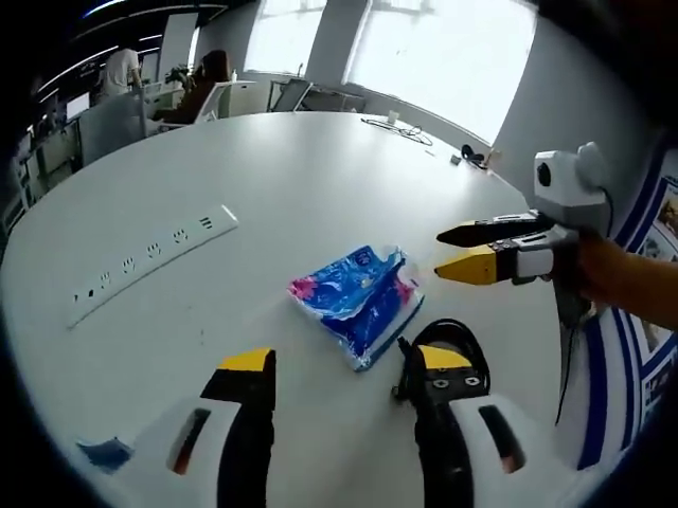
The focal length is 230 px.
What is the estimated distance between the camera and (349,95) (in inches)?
69.75

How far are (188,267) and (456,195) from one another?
649 mm

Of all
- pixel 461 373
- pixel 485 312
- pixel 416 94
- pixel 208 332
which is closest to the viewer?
pixel 461 373

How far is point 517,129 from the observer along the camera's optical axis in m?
1.235

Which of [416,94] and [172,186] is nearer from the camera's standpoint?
[172,186]

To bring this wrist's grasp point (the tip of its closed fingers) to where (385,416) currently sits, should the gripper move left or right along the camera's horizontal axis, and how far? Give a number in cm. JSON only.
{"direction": "right", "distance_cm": 3.8}

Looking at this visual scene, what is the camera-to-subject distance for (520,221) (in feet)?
0.560

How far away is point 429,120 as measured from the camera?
173.4cm

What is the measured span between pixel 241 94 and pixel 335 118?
2.380 m

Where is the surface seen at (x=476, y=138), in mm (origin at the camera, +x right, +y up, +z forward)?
(1176, 1023, 1555)

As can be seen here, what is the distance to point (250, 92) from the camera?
2.313 metres

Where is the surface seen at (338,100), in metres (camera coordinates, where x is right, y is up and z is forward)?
(-0.059, 1.468, 1.794)

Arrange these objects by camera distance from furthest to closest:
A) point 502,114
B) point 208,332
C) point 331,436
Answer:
point 502,114, point 208,332, point 331,436

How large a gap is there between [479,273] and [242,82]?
11.090ft

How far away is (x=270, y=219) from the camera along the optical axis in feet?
0.983

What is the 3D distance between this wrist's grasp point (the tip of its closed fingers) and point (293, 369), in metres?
0.081

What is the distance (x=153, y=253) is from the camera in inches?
7.92

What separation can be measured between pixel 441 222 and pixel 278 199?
31.5 cm

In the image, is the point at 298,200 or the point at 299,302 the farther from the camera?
the point at 298,200

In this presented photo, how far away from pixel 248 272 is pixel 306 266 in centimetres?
6.8

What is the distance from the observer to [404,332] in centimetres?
22.5

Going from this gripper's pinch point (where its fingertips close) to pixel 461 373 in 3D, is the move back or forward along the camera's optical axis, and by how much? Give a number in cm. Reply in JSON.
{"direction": "back", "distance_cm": 4.2}

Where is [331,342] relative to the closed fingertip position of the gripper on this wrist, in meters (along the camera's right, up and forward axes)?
(-0.010, -0.034, 0.075)

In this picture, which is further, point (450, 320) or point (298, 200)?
point (298, 200)

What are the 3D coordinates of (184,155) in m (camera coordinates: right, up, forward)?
(-0.372, 0.227, 0.386)

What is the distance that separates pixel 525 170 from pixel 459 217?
5.496 ft

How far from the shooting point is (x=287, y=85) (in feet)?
3.605
